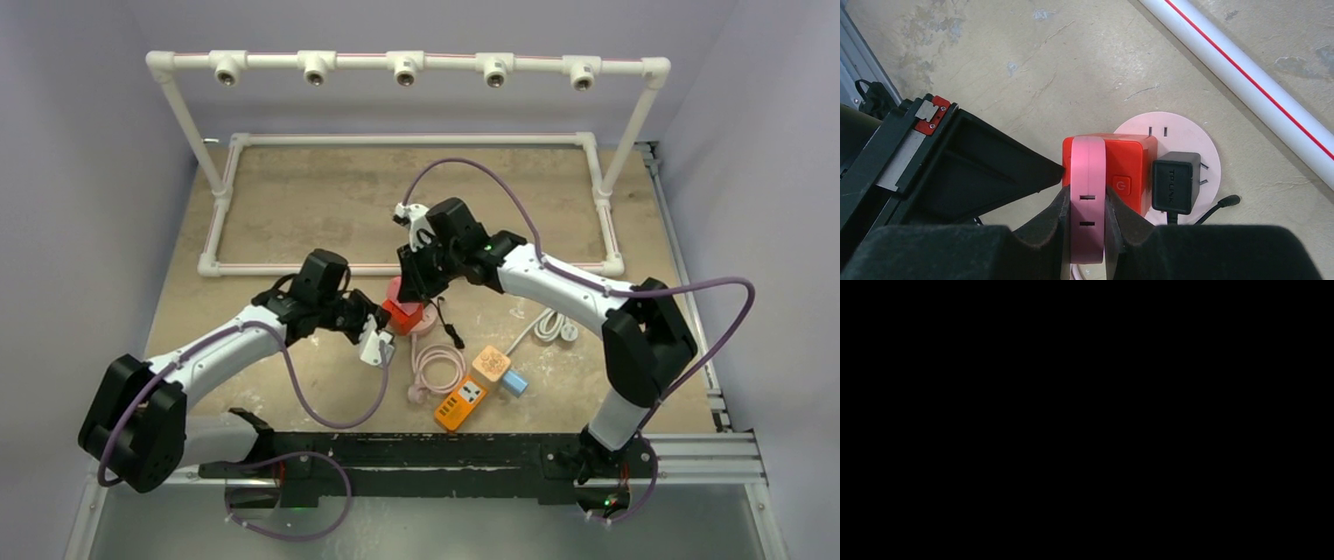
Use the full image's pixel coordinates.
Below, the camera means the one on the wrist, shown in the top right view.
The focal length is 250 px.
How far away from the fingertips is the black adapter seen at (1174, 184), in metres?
0.06 m
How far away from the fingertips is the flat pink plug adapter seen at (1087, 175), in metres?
0.03 m
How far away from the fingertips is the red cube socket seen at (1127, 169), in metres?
0.03 m
